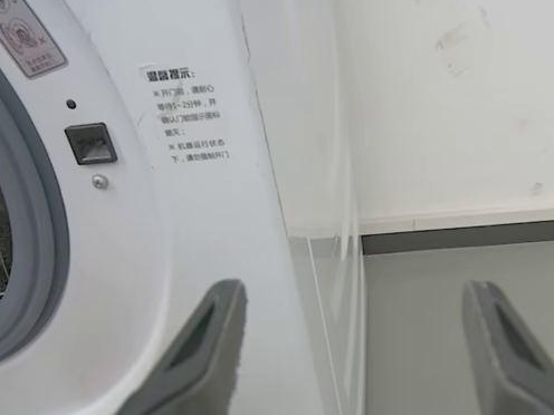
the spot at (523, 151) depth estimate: 87.9 cm
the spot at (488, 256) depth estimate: 94.4 cm
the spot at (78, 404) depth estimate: 43.4 cm
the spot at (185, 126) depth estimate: 28.3 cm
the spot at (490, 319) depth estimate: 9.3 cm
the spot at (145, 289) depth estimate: 36.1 cm
